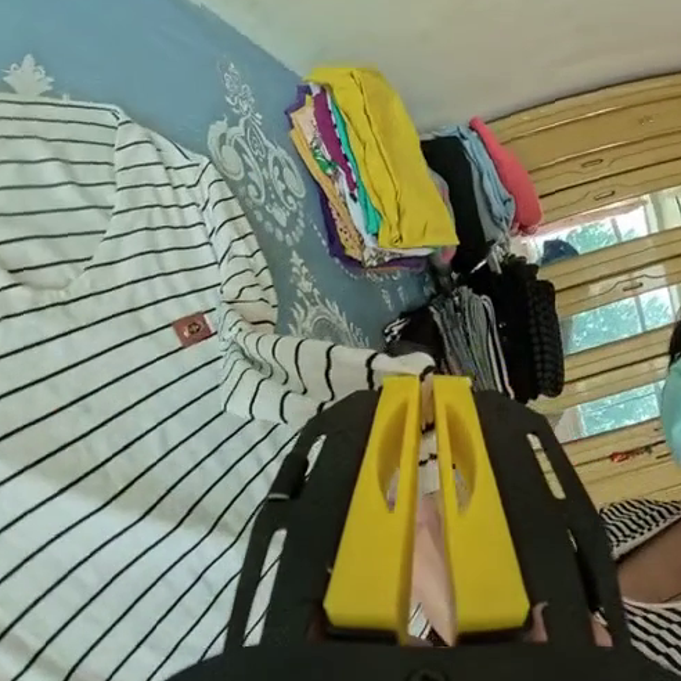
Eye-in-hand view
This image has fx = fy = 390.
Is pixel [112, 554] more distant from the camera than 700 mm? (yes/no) no
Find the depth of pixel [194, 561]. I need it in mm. 451 mm
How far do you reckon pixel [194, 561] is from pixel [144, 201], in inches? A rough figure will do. 21 in
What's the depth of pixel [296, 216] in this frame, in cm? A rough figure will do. 103 cm
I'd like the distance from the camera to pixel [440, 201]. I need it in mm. 1387 mm
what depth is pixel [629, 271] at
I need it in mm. 1943 mm
